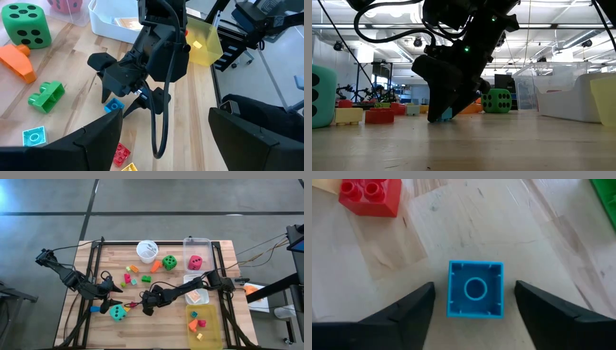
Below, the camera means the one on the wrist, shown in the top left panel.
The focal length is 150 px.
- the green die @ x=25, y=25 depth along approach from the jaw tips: 27.0 cm.
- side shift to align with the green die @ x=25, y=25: 29.7 cm left.
